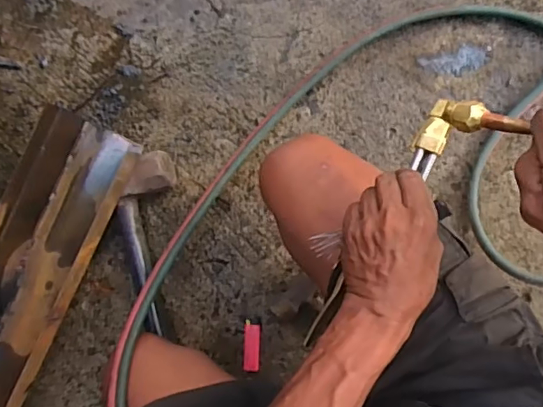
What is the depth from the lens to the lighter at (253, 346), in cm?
74.8
